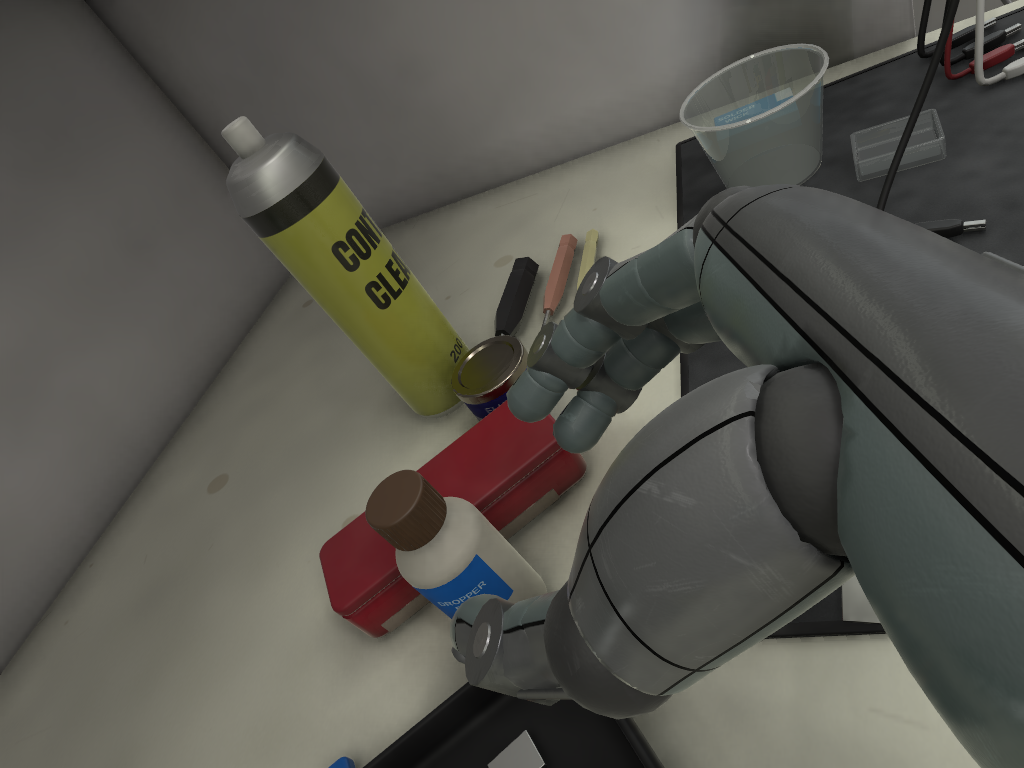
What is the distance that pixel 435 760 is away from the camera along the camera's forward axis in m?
0.240

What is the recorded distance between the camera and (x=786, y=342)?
0.305ft

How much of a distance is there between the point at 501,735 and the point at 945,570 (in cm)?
21.0

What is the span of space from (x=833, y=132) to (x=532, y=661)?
0.376 meters

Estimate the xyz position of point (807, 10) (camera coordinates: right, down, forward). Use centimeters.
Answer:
(19.2, -24.3, 42.0)

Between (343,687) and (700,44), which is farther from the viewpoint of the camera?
(700,44)

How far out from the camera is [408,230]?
615mm

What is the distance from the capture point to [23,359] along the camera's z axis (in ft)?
1.546

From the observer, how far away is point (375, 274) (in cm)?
32.9

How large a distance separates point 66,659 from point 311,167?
350mm

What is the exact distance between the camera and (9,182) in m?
0.480

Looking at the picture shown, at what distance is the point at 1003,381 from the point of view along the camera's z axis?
0.064 m

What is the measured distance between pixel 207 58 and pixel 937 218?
1.863ft

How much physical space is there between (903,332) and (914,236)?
0.080 ft

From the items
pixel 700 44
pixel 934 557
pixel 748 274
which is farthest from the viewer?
pixel 700 44

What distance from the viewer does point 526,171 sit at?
0.563 meters

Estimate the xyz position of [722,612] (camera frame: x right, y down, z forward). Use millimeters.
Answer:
(30, 32, 91)

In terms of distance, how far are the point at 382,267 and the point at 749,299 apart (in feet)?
0.832

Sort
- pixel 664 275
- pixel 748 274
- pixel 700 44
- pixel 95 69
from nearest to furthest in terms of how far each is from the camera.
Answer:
pixel 748 274, pixel 664 275, pixel 700 44, pixel 95 69

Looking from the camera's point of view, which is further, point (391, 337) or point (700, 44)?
point (700, 44)

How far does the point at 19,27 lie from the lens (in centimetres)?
50.1

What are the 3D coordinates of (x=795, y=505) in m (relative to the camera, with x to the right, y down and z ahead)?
(0.036, 0.015, 0.082)

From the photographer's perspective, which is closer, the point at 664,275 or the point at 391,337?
the point at 664,275
